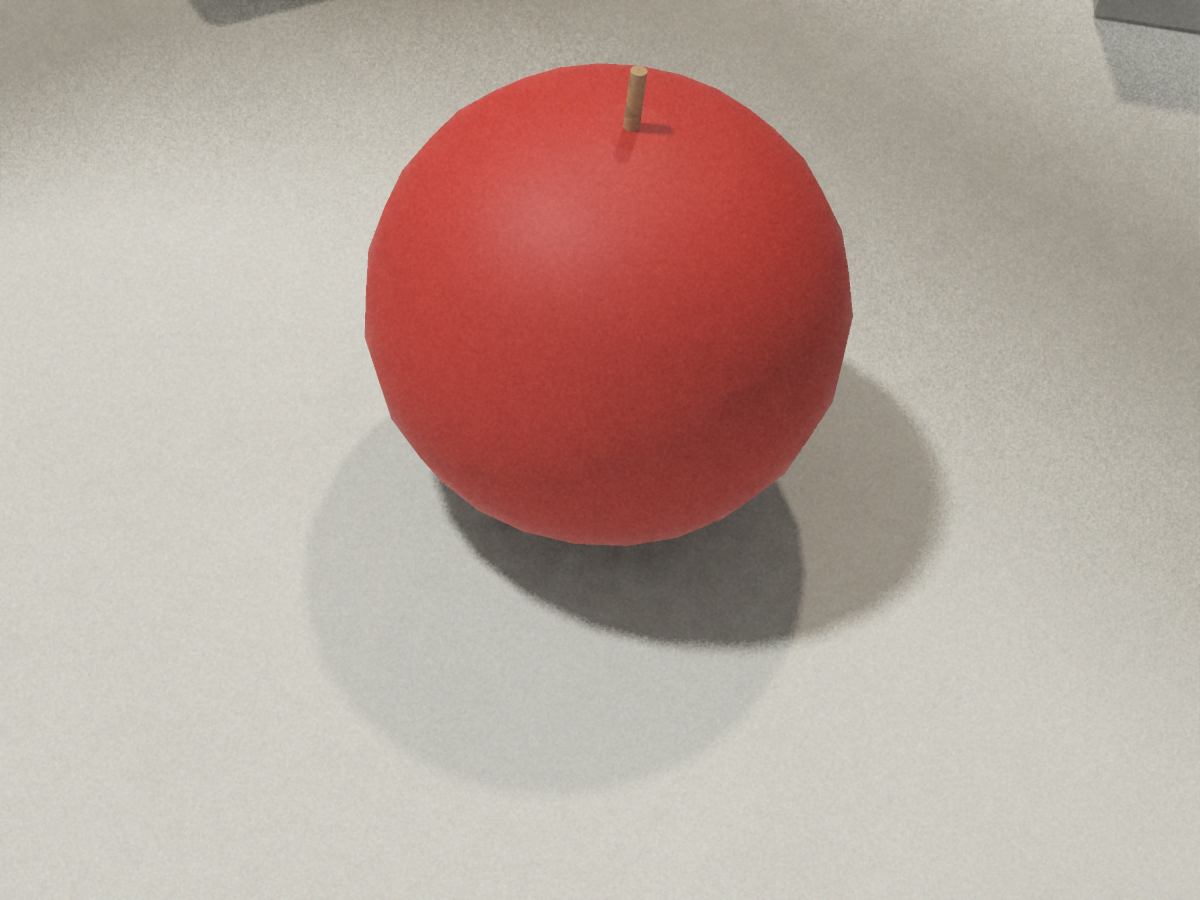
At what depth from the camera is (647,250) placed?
1.062 ft

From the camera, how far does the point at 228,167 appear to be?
431 mm

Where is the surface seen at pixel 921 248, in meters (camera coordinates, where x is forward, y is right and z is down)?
(0.434, 0.062, -0.039)

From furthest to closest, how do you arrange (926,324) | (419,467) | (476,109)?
(926,324)
(419,467)
(476,109)

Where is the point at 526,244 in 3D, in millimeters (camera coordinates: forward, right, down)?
(325, -11, -30)

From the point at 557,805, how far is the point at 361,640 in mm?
43

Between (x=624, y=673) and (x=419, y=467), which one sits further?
(x=419, y=467)

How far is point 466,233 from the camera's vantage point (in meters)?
0.330

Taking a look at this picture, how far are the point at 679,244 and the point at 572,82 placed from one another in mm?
37

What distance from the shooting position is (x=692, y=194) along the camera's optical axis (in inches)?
12.93

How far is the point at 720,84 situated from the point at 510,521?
0.148 metres

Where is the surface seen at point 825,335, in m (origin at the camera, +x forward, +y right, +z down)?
(0.341, 0.034, -0.017)

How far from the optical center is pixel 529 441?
0.331 metres

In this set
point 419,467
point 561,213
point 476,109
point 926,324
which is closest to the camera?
point 561,213

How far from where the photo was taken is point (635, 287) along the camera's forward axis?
1.059 feet

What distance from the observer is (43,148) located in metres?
0.430

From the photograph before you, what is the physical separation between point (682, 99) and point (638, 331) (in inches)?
1.67

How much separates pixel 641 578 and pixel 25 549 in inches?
3.90

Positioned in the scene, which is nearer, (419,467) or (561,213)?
(561,213)

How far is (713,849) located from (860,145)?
0.577 feet

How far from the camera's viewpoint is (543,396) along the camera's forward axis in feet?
1.071

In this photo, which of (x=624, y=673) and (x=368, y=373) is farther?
(x=368, y=373)

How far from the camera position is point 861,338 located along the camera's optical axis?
0.415m
